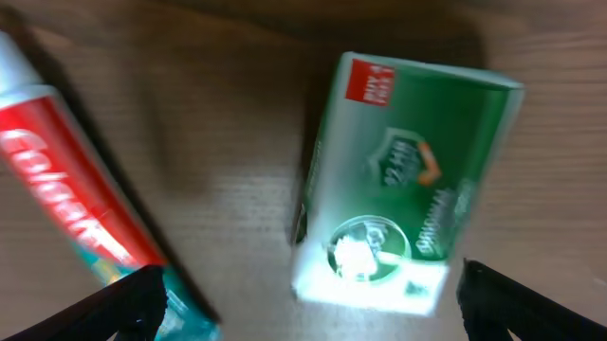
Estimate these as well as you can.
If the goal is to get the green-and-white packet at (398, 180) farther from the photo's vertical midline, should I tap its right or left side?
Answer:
left
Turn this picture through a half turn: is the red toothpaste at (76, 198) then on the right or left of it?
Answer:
right
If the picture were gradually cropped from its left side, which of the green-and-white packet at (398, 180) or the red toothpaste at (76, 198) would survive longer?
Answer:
the green-and-white packet
